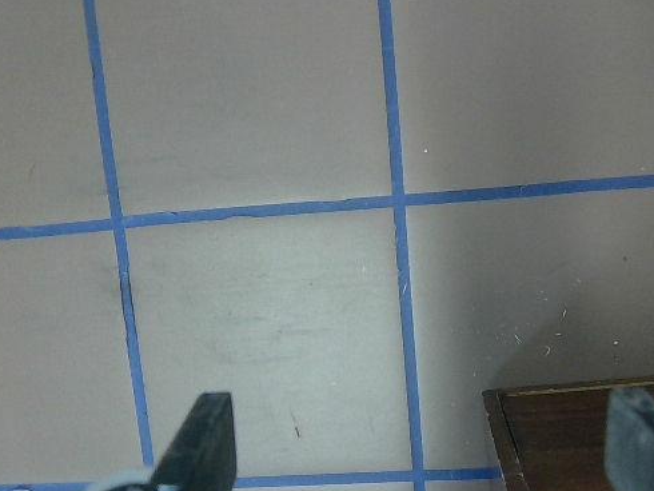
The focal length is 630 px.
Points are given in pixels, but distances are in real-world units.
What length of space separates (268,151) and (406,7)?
158 millimetres

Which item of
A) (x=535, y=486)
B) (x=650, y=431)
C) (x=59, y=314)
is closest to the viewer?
(x=650, y=431)

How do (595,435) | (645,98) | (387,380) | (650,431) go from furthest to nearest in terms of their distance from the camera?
(387,380)
(645,98)
(595,435)
(650,431)

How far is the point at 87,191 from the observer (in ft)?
1.792

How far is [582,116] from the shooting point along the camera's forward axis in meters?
0.475

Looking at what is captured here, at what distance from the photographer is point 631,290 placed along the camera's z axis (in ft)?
1.588

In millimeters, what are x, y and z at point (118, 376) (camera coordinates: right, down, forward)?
(-182, 115, 563)

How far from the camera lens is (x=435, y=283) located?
50.9cm

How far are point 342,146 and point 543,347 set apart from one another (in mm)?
233

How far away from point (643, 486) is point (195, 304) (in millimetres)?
460

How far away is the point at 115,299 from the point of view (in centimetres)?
55.4

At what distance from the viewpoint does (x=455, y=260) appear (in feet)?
1.653

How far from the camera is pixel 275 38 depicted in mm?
505

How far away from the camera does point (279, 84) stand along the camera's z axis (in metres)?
0.509

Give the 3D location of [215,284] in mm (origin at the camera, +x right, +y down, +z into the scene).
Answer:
(-94, 33, 539)

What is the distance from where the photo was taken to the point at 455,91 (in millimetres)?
488

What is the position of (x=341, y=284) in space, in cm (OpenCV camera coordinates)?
(1.2, 3.3, 52.2)

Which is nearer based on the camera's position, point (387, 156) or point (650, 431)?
point (650, 431)

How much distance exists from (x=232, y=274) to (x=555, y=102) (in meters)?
0.298

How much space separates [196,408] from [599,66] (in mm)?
444

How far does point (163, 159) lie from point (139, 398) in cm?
21.0

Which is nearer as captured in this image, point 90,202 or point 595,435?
point 595,435

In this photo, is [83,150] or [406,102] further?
[83,150]
